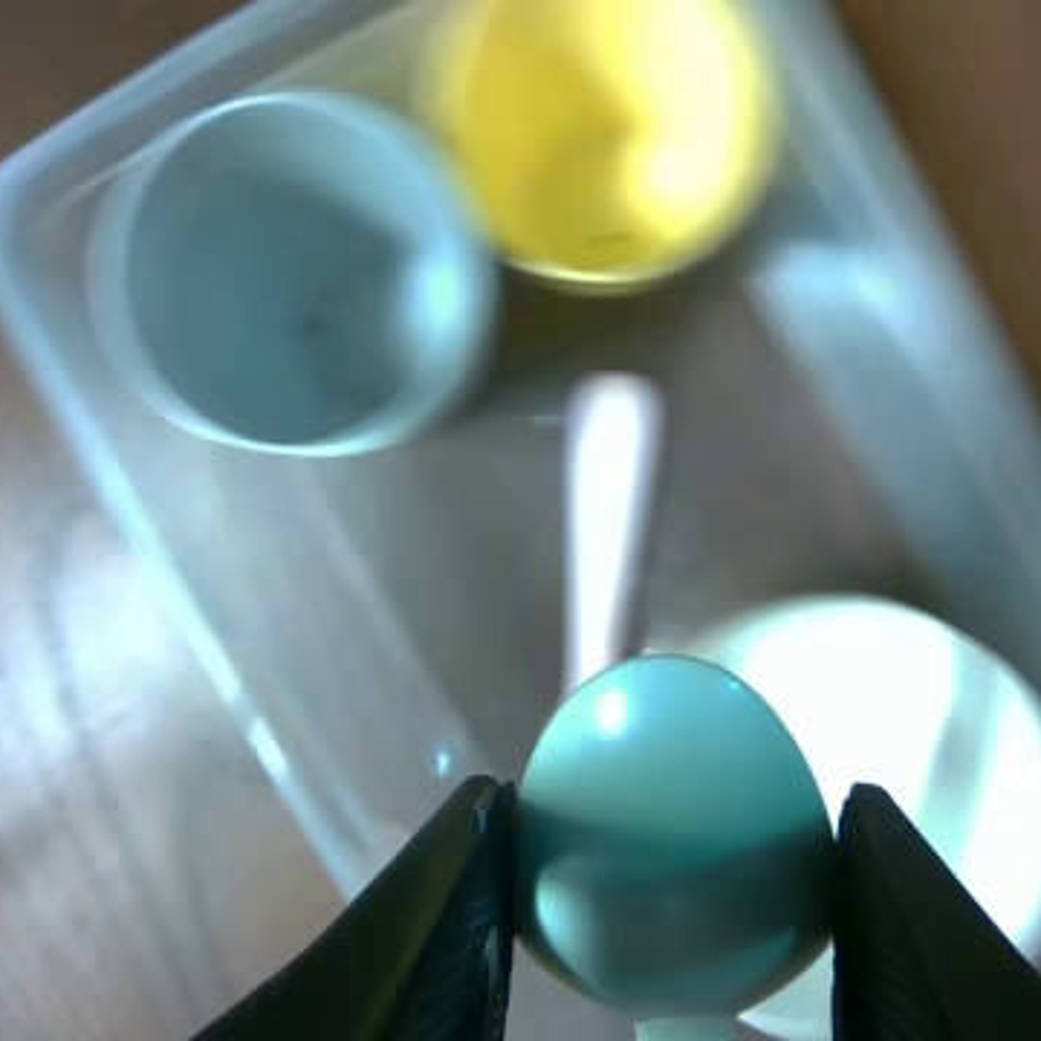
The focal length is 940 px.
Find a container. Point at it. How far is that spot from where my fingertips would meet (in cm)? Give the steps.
Where the fingertips would meet: at (663, 861), depth ≈ 9.5 cm
Container: at (863, 478), depth ≈ 31.4 cm
Ahead = object depth - fingertip depth = 31.4 - 9.5 = 21.9 cm
Right of the fingertips ≈ 6.6 cm
Down from the fingertips ≈ -4.8 cm
Total distance = √(ahead² + right² + down²) = √(21.9² + 6.6² + (-4.8)²) = 23.4 cm
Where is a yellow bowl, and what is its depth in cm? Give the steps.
Pixel: (600, 99)
Edges: (449, 144), (773, 144)
Span in pixels = 773 - 449 = 324 px
True span ≈ 7.5 cm
Distance = focal length · true span / span in pixels = 940 · 7.5 / 324 = 21.8 cm
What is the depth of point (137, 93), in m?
0.296
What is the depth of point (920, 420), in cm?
31.5
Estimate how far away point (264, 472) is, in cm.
30.3
